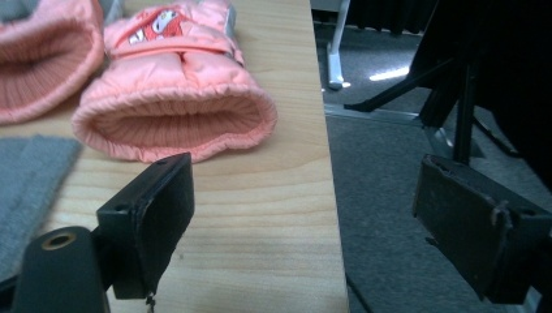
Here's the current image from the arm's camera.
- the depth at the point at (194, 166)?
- Maybe 16.1 cm.
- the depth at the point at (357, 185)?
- Maybe 97.3 cm.
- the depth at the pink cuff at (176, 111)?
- Maybe 14.0 cm.
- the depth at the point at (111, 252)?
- Maybe 6.2 cm.
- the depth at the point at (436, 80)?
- Maybe 114.8 cm.
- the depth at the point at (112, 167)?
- Maybe 15.5 cm.
